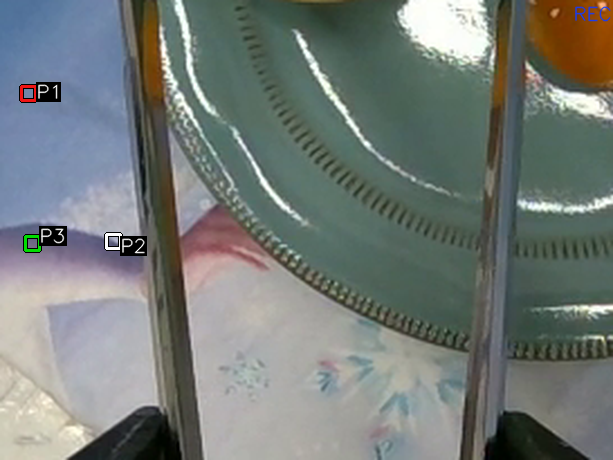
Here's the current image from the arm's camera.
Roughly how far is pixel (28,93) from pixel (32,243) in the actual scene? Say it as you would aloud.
five centimetres
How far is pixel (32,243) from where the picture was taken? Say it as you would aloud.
twenty-seven centimetres
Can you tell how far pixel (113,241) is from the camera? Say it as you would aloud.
twenty-seven centimetres
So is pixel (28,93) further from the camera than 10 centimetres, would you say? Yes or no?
yes
